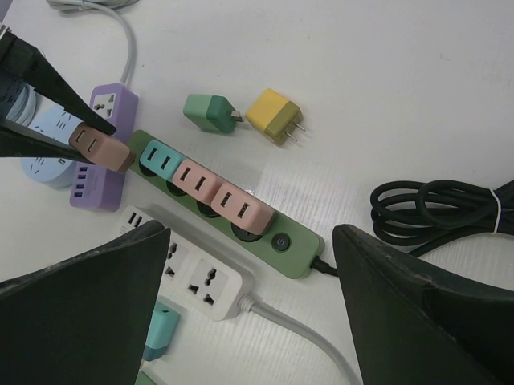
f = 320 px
> To move the round blue socket hub onto the spot of the yellow plug located at (274, 115) by the shortest path, which way does it go in the image, right or left?
A. left
B. right
B
> When shrinking the frame from the left edge only, which survives the crop longest, the teal plug located at (210, 111) or the round blue socket hub?
A. the teal plug
B. the round blue socket hub
A
